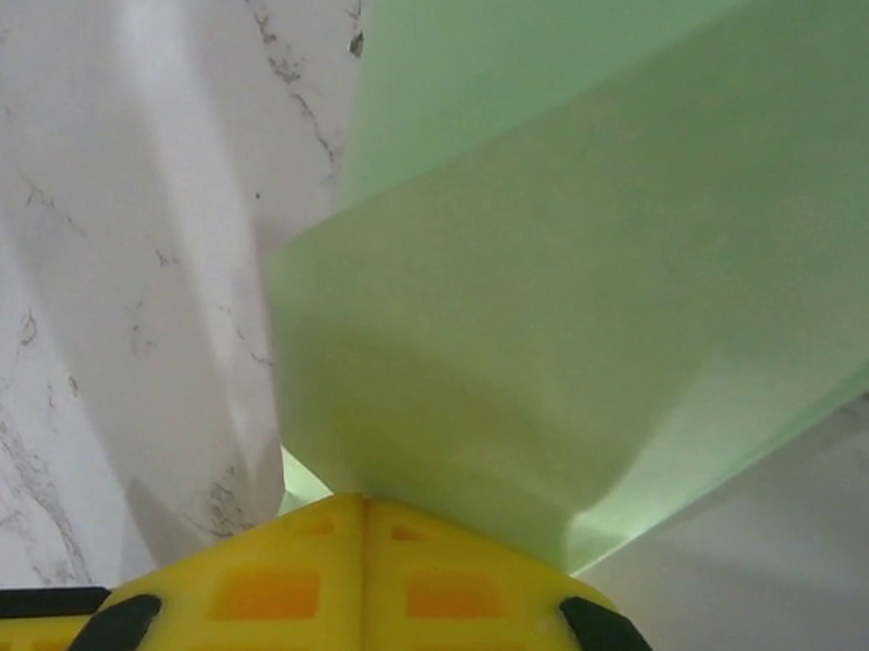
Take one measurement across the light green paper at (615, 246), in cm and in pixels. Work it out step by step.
Real size ≈ 4.0 cm
Edge pixels: (546, 114), (734, 471)
Size in the image = sqrt((734 - 546)^2 + (471 - 114)^2) = 403 px
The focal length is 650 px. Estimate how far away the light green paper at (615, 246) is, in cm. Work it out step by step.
Distance from the camera = focal length * real size / size in the image = 650 * 4.0 / 403 = 6.5 cm
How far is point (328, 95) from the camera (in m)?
0.09
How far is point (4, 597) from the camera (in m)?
0.11
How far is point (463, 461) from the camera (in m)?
0.08
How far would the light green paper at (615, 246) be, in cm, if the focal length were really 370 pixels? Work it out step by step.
Distance from the camera = focal length * real size / size in the image = 370 * 4.0 / 403 = 3.7 cm
